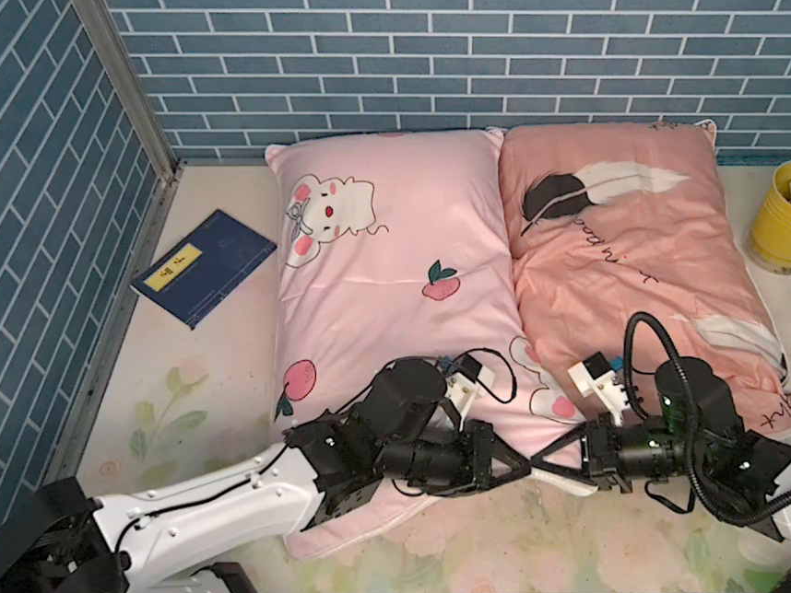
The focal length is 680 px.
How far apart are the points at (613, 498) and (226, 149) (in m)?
0.890
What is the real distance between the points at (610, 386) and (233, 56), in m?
0.773
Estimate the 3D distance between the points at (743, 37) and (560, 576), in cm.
82.8
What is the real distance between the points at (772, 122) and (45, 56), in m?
1.151
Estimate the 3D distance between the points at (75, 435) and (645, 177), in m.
0.934
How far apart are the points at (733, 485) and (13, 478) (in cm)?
84.8
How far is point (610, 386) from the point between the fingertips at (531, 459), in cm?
12.3
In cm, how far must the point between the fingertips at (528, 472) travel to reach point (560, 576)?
15.2
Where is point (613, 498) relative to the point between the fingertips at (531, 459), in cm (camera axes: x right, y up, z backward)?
11.4, -8.3, -9.7
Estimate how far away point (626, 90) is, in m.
1.157
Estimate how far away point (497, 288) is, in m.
0.924
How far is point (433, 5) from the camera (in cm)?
102.7
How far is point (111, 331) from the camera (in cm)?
106.6
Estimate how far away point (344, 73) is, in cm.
111.3
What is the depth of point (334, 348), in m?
0.848
